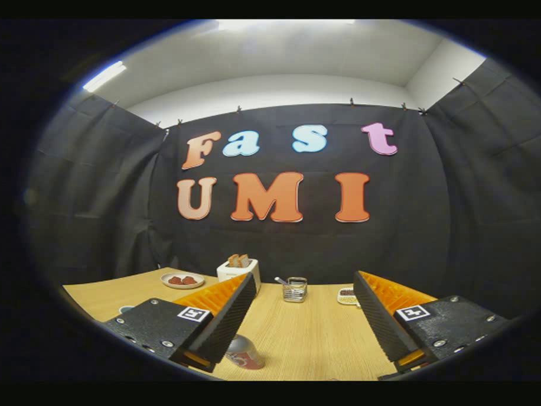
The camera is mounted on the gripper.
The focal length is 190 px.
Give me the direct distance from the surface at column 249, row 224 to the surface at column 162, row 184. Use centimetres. Approx. 64.4 cm.
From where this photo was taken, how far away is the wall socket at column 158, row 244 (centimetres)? No wall socket in view.
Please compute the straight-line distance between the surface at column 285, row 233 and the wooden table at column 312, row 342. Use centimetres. Approx. 59.4 cm.
